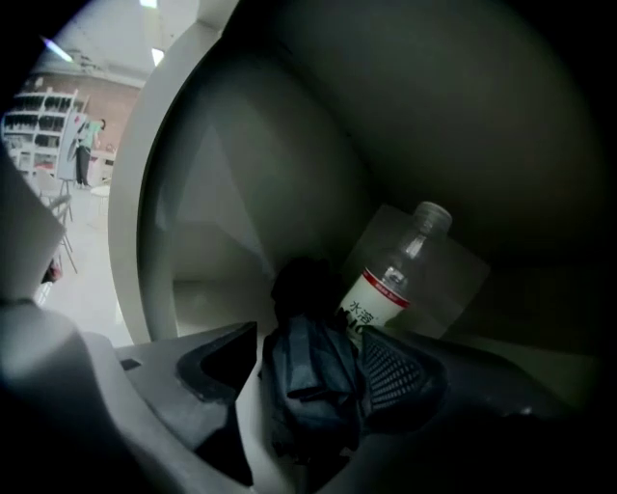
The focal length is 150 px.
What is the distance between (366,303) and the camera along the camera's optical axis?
0.412 ft

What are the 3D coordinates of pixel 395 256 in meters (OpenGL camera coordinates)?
(0.084, -0.007, -0.129)

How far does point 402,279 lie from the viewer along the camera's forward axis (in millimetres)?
118

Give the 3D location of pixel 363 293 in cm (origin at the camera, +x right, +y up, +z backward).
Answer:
(5.2, -4.2, -12.9)

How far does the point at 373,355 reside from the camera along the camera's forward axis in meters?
0.066

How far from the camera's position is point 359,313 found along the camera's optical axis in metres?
0.129

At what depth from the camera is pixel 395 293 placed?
11.6 cm

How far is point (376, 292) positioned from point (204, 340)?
0.426ft

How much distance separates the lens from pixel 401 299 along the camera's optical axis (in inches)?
4.50

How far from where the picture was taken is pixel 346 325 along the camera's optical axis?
0.134 m

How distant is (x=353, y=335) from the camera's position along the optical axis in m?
0.132

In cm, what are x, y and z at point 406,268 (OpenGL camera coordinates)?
(9.0, -1.8, -12.0)

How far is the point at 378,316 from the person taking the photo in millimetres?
120
